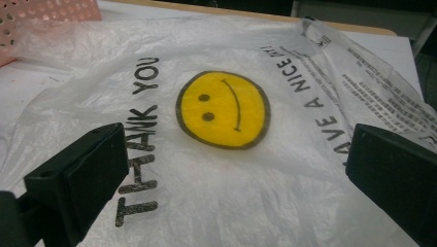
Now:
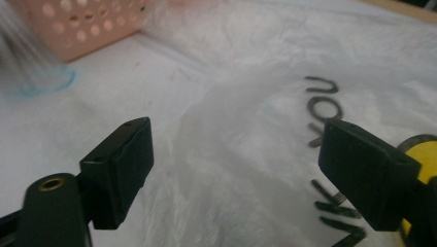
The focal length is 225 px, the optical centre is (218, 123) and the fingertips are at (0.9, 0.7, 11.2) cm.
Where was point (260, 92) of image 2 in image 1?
[105, 74]
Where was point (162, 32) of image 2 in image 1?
[31, 54]
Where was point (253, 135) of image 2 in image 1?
[95, 96]
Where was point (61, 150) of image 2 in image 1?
out of view
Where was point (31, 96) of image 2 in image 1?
out of view
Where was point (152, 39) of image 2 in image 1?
[27, 63]
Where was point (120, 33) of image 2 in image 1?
out of view
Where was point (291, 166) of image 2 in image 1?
[117, 105]
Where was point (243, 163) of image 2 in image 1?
[86, 111]
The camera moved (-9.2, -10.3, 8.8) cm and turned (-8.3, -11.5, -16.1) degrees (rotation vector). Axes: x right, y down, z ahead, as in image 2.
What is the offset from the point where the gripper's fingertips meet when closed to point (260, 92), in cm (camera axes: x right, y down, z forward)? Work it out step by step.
In image 1: (105, 74)
Lens distortion: small
Without the rotation = (105, 74) rotated by (8.3, 11.5, 16.1) degrees = (174, 20)
Shift in x = 174 - 260 = -86 px
Pixels from centre = 174 - 218 = -44 px
Depth = (focal length * move right - pixels from centre * move ahead) / shift = (225 * (-9.2) - (-44) * 8.8) / (-86) = (-2070 - (-387.2)) / (-86) = -1682.8 / (-86) = 19.6 cm
Right of the camera = (x - centre x) * depth / focal length = (260 - 218) * 19.6 / 225 = 3.7 cm
Down from the camera = (y - centre y) * depth / focal length = (92 - 123) * 19.6 / 225 = -2.7 cm
Offset = (right, down, depth) - fingertips = (3.7, -2.7, 19.6) - (0.9, 0.7, 11.2) = (2.8, -3.4, 8.4) cm
Between the fingers? no
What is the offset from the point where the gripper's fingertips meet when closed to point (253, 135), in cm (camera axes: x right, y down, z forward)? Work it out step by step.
In image 1: (95, 96)
Lens distortion: small
Without the rotation = (95, 96) rotated by (8.3, 11.5, 16.1) degrees = (161, 40)
Shift in y = 40 - 135 = -95 px
Pixels from centre = 40 - 123 = -83 px
Depth = (focal length * move down - pixels from centre * move ahead) / shift = (225 * (-10.3) - (-83) * 8.8) / (-95) = (-2317.5 - (-730.4)) / (-95) = -1587.1 / (-95) = 16.7 cm
Right of the camera = (x - centre x) * depth / focal length = (253 - 218) * 16.7 / 225 = 2.6 cm
Down from the camera = (y - centre y) * depth / focal length = (135 - 123) * 16.7 / 225 = 0.9 cm
Offset = (right, down, depth) - fingertips = (2.6, 0.9, 16.7) - (0.9, 0.7, 11.2) = (1.7, 0.2, 5.5) cm
Between the fingers? no
